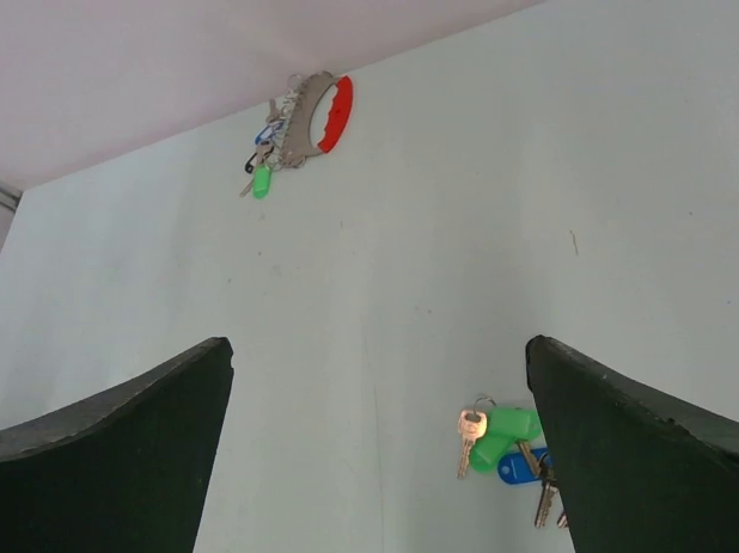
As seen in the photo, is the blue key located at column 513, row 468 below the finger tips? Yes.
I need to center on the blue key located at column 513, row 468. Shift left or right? Right.
